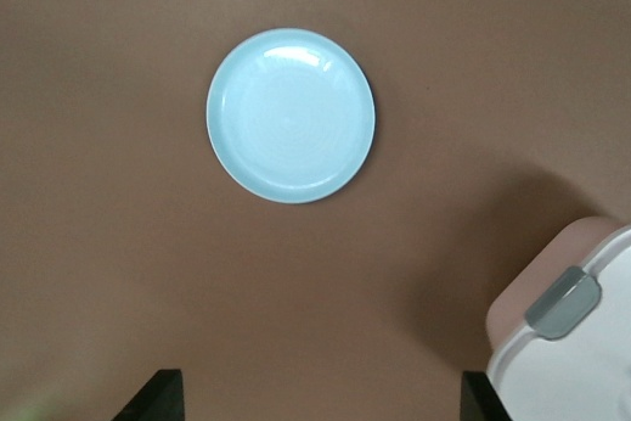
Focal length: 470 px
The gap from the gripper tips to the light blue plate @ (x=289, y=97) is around 16.1 inches.
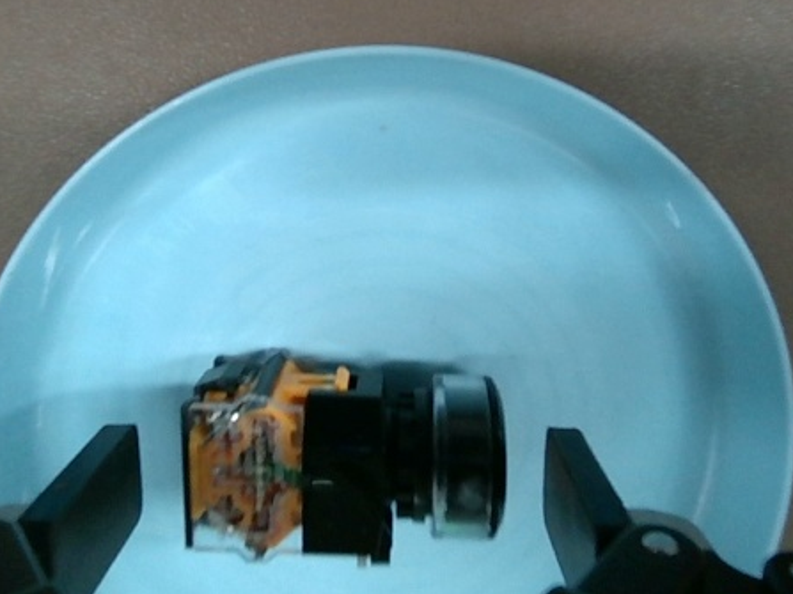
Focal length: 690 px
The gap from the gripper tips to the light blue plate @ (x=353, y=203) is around 2.5 inches.
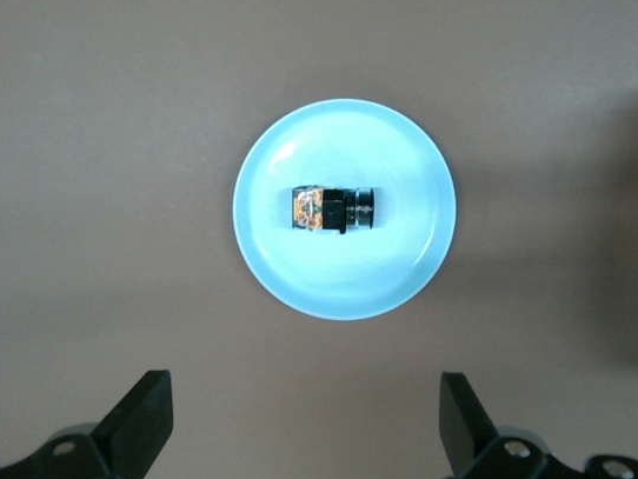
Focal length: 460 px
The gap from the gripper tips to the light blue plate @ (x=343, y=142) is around 10.1 inches.
